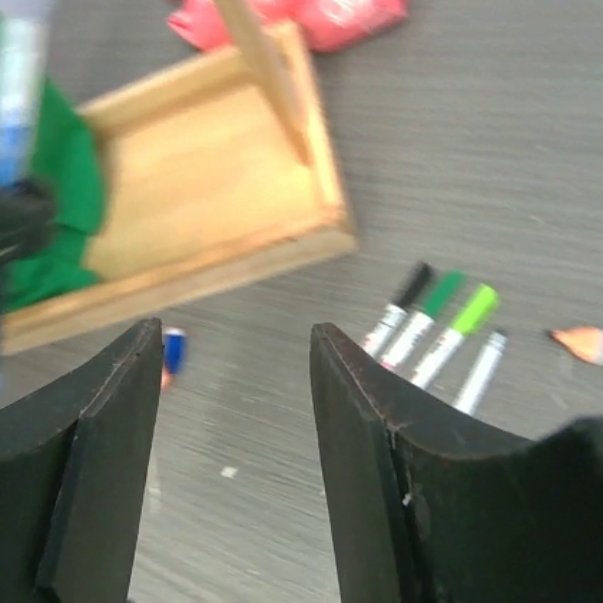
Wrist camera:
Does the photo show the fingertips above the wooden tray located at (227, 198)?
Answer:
No.
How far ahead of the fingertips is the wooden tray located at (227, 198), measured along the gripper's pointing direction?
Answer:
Roughly 0.32 meters.
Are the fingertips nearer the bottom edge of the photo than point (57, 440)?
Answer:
No.
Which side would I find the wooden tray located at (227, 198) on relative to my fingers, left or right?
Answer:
Left, I think.
